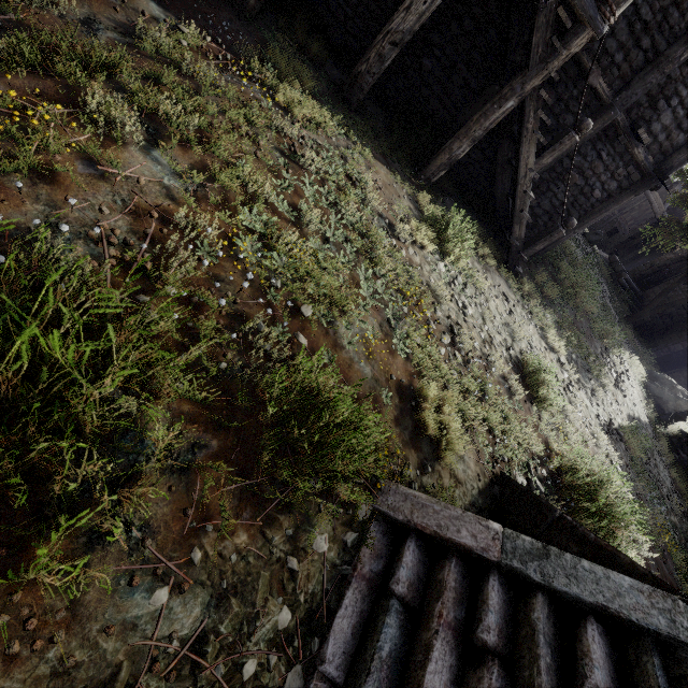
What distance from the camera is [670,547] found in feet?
25.6

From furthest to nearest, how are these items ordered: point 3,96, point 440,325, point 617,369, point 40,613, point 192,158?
point 617,369
point 440,325
point 192,158
point 3,96
point 40,613

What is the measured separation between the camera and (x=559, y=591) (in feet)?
8.16

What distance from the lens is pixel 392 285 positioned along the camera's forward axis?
16.6 ft

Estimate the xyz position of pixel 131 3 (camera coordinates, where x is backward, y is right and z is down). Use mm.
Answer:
(-4543, -2804, -4493)

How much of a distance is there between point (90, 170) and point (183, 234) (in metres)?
0.78

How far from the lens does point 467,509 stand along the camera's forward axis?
3889 millimetres

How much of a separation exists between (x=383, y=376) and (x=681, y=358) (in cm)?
3115

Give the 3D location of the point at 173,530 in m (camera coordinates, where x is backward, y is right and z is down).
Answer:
(-2.04, -1.01, 1.10)

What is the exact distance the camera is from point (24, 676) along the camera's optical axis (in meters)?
1.47

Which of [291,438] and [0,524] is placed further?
[291,438]

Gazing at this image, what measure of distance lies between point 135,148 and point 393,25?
5.67 metres

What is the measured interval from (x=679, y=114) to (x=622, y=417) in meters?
8.13

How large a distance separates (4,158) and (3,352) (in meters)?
1.54

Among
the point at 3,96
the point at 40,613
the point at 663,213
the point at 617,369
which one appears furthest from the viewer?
the point at 663,213

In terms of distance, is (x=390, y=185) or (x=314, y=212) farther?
(x=390, y=185)

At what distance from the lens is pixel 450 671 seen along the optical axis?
2.25m

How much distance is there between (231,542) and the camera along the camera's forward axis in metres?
2.21

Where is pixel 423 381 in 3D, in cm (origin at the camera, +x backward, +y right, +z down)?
(-445, 102, 48)

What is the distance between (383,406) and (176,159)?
3.26 metres

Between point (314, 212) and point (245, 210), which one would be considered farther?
point (314, 212)

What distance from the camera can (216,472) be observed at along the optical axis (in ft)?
7.66

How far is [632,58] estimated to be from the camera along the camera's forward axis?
7.72m
